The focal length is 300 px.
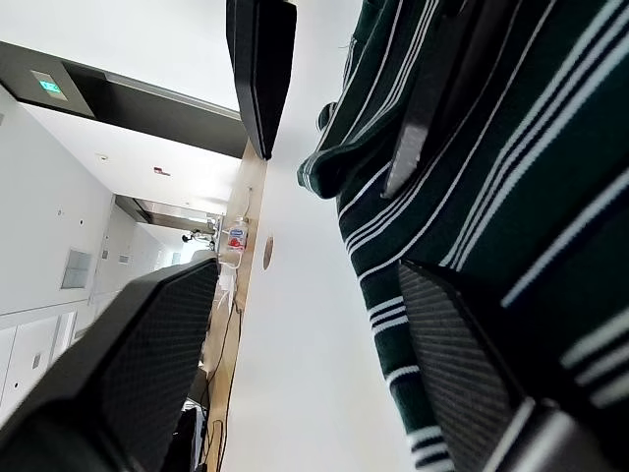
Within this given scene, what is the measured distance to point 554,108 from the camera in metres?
0.08

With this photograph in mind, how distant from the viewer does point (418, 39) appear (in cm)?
14.8

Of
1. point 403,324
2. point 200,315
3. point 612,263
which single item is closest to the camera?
point 612,263

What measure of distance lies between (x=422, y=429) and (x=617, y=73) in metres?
0.11

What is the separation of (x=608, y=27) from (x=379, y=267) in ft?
0.32

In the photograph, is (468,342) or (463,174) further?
(463,174)

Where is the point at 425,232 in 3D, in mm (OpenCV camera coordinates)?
(42, -7, 113)

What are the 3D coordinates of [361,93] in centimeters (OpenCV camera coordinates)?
(2.8, -9.6, 18.1)

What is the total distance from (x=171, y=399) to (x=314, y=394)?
131 millimetres

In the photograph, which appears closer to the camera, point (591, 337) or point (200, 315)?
point (591, 337)

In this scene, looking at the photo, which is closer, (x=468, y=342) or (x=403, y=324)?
(x=468, y=342)

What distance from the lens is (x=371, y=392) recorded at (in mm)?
133

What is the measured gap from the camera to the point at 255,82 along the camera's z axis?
0.391 feet

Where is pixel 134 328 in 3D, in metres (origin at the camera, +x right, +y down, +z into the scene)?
(-0.036, 0.015, 0.059)

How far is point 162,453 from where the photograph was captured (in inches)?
2.74

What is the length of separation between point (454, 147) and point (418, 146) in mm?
13

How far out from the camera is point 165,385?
69 millimetres

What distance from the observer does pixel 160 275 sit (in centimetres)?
7.5

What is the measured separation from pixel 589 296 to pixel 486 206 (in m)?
0.04

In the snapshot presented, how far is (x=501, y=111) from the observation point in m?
0.09

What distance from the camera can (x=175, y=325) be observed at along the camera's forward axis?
7.3cm

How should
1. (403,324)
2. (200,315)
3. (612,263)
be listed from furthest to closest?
1. (403,324)
2. (200,315)
3. (612,263)

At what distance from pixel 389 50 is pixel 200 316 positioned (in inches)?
6.72
